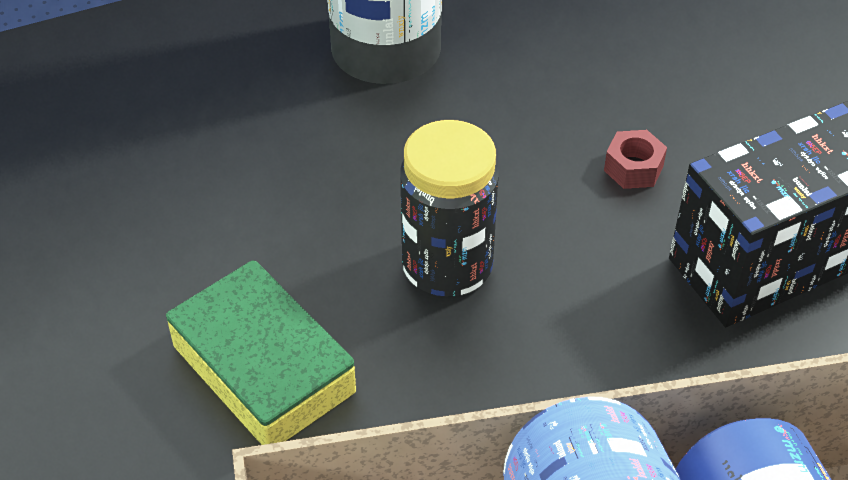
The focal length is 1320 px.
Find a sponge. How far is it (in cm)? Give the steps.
Pixel: (262, 353)
Edges: (206, 288), (320, 416)
Size in pixels = √((320 - 206)² + (416 - 288)²) = 171 px
Actual size ≈ 11.3 cm
Depth = focal length · actual size / size in pixels = 1320 · 11.3 / 171 = 87.2 cm
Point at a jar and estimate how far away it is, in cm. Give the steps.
Pixel: (448, 207)
Edges: (401, 208), (496, 208)
Size in pixels = 496 - 401 = 95 px
Actual size ≈ 6.1 cm
Depth = focal length · actual size / size in pixels = 1320 · 6.1 / 95 = 84.8 cm
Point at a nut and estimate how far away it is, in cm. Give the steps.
Pixel: (634, 169)
Edges: (621, 186), (648, 131)
Size in pixels = √((648 - 621)² + (186 - 131)²) = 61 px
Actual size ≈ 4.7 cm
Depth = focal length · actual size / size in pixels = 1320 · 4.7 / 61 = 101.7 cm
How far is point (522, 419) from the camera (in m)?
0.699
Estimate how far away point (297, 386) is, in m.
0.807
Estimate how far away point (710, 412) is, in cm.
73.0
